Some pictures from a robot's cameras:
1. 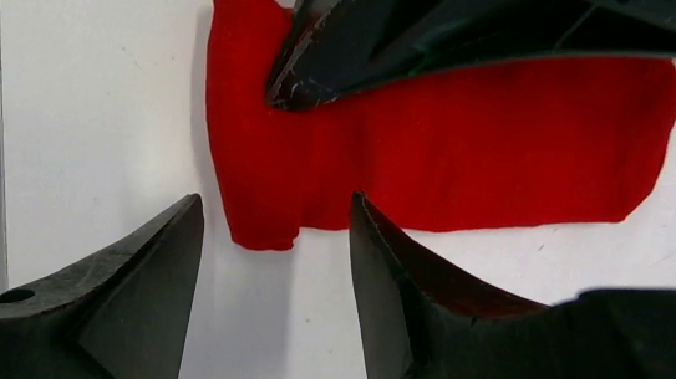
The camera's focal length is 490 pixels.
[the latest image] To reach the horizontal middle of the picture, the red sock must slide left.
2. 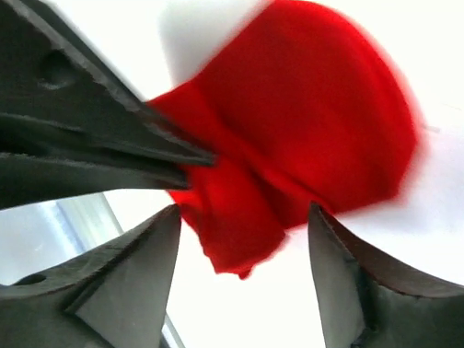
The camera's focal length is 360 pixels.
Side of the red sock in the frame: right.
